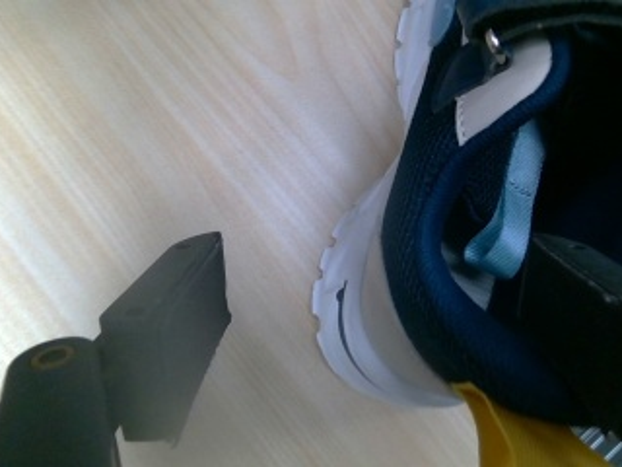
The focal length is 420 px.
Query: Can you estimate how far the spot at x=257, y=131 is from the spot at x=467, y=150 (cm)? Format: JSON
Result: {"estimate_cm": 9.7}
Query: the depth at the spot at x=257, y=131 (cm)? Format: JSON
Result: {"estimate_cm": 17.6}
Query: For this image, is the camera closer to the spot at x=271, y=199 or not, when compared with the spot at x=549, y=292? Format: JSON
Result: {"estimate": false}
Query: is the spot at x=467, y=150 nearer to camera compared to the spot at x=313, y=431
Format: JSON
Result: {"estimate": true}
